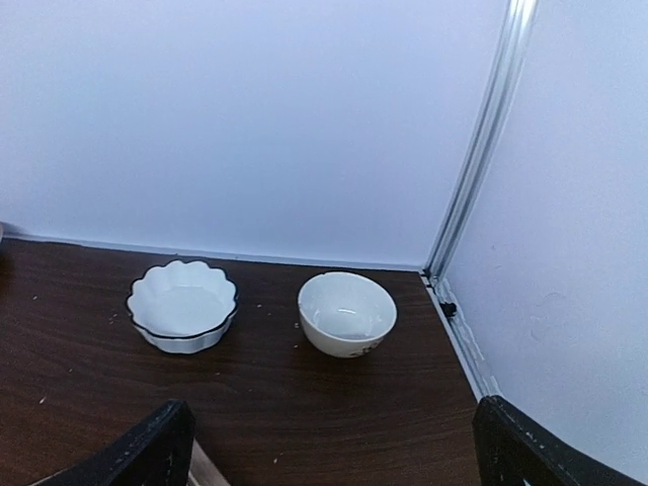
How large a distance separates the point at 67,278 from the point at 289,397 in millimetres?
373

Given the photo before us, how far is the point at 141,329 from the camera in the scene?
0.332 m

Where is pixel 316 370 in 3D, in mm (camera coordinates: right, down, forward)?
(-15, 153, 386)

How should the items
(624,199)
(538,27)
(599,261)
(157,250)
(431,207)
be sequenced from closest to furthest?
1. (624,199)
2. (599,261)
3. (538,27)
4. (157,250)
5. (431,207)

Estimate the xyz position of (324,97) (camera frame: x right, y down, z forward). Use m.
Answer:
(-0.006, -0.197, 0.448)

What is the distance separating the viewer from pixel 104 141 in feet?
1.395

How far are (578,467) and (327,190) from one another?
492 mm

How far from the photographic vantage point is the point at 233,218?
1.717 feet

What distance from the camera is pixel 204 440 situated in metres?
0.282

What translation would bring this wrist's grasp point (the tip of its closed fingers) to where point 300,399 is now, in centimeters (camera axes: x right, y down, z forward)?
(-3.3, 11.9, 25.5)

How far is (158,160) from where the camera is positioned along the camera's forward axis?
457 mm

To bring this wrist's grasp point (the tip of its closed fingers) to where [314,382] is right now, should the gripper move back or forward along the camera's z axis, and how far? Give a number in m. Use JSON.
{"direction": "forward", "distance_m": 0.278}

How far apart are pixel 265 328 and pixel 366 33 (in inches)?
16.25

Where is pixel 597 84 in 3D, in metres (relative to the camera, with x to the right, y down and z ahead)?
(0.305, -0.177, 0.279)

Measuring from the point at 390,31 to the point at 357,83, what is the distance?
0.089 metres

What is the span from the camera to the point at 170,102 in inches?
16.47

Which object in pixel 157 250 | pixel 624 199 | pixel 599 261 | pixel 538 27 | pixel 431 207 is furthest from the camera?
pixel 431 207

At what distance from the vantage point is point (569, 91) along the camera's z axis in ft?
1.066

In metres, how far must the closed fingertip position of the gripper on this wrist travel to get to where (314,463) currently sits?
0.253

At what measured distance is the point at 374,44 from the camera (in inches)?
16.32

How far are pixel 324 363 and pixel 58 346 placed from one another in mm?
337

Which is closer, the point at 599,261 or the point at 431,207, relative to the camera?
the point at 599,261

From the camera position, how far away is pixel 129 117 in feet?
1.367

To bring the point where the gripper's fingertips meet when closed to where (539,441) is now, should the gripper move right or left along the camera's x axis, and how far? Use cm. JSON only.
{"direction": "right", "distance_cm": 4.9}

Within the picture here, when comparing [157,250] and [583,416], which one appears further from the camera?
[157,250]

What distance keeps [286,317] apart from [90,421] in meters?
0.279

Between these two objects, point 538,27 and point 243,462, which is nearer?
point 243,462
